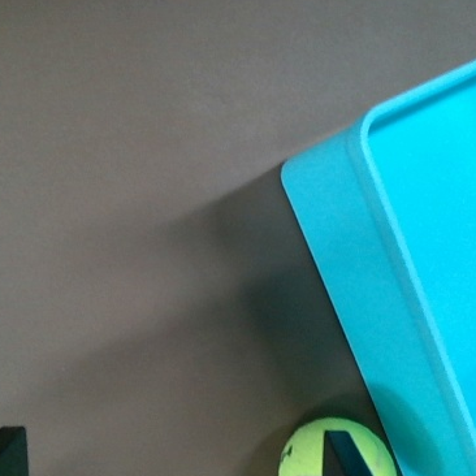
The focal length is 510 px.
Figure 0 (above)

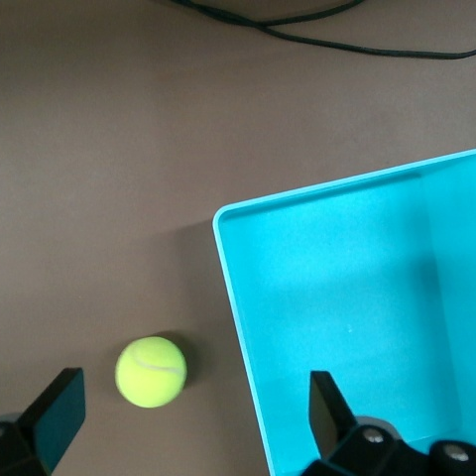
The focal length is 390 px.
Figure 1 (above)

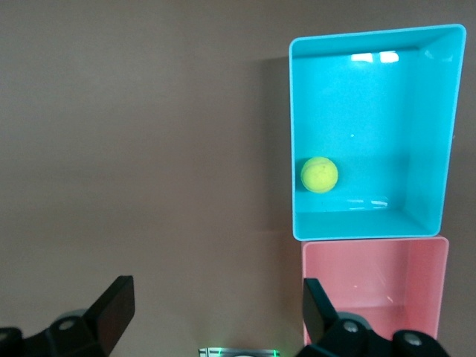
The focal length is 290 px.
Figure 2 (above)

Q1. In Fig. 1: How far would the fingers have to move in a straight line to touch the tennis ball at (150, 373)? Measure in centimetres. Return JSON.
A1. {"result_cm": 21.9}

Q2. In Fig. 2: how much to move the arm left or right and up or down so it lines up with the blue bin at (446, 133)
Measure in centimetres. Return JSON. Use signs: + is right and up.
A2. {"right_cm": 32.8, "up_cm": 9.8}

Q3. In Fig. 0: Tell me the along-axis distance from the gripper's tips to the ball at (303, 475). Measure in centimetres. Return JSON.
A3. {"result_cm": 10.1}

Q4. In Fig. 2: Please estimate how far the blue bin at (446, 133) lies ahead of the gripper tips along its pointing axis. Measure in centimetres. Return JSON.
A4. {"result_cm": 28.0}

